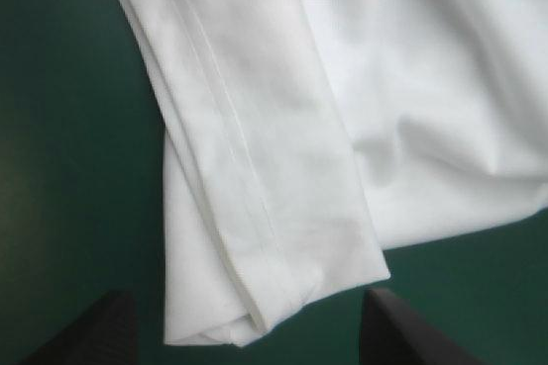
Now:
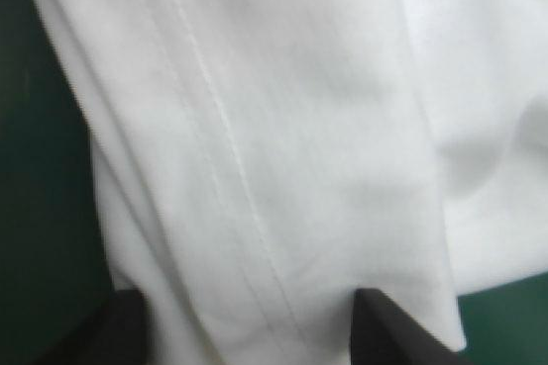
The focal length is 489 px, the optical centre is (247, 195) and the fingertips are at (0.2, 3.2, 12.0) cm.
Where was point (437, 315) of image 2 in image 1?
[366, 246]
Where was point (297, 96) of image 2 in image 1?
[274, 107]
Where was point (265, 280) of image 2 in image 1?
[258, 209]
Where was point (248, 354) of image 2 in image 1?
[247, 260]
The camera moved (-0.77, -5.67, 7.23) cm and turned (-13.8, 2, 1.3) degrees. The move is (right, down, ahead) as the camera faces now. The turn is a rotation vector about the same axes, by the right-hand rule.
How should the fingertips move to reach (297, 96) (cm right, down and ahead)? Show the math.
Match in image 1: (274, 107)
Lens distortion: small
Without the rotation = (274, 107) rotated by (13.8, -2, -1.3) degrees = (255, -23)
Disparity in y = -23 − 96 = -119 px
Pixels from centre = -23 − 195 = -218 px
Depth = (focal length × move down − pixels from centre × move ahead) / disparity = (489 × (-5.67) − (-218) × 7.23) / (-119) = (-2772.63 − (-1576.14)) / (-119) = -1196.49 / (-119) = 10.1 cm
Right of the camera = (x − centre x) × depth / focal length = (297 − 247) × 10.1 / 489 = 1.0 cm
Down from the camera = (y − centre y) × depth / focal length = (96 − 195) × 10.1 / 489 = -2.0 cm
From the fingertips = (right, down, depth) − fingertips = (1.0, -2.0, 10.1) − (0.2, 3.2, 12.0) = (0.8, -5.2, -1.9) cm
If I closed now, would that point be between the fingertips? no
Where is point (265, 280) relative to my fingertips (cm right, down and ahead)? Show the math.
Match in image 1: (258, 209)
Lens distortion: small
Without the rotation = (258, 209) rotated by (13.8, -2, -1.3) degrees = (240, 90)
Disparity in y = 90 − 280 = -190 px
Pixels from centre = 90 − 195 = -105 px
Depth = (focal length × move down − pixels from centre × move ahead) / disparity = (489 × (-5.67) − (-105) × 7.23) / (-190) = (-2772.63 − (-759.15)) / (-190) = -2013.48 / (-190) = 10.6 cm
Right of the camera = (x − centre x) × depth / focal length = (265 − 247) × 10.6 / 489 = 0.4 cm
Down from the camera = (y − centre y) × depth / focal length = (280 − 195) × 10.6 / 489 = 1.8 cm
From the fingertips = (right, down, depth) − fingertips = (0.4, 1.8, 10.6) − (0.2, 3.2, 12.0) = (0.2, -1.4, -1.4) cm
If I closed now, would that point be between the fingertips? maybe
